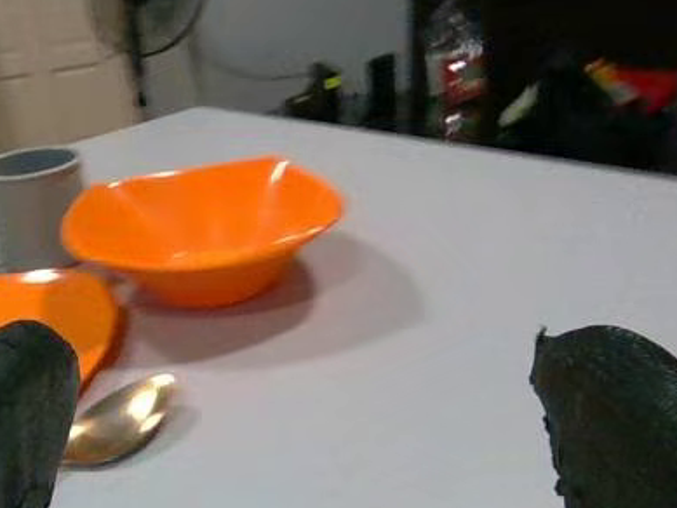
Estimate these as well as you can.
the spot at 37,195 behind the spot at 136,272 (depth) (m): 0.073
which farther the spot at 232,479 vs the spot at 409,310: spot at 409,310
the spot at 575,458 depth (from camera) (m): 0.092
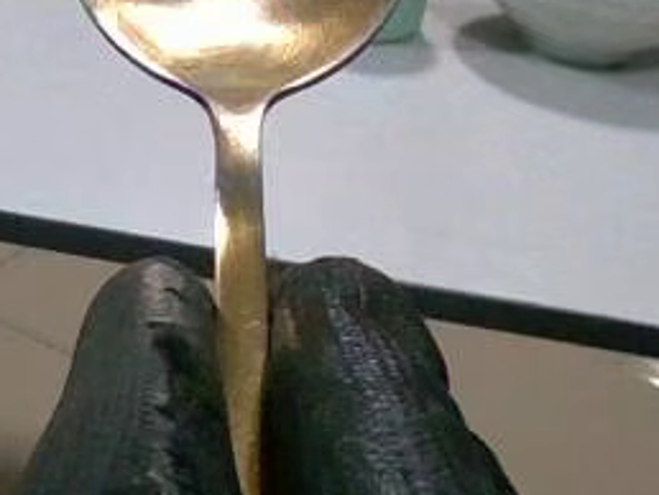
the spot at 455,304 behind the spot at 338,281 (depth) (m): 0.304
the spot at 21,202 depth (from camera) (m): 0.396
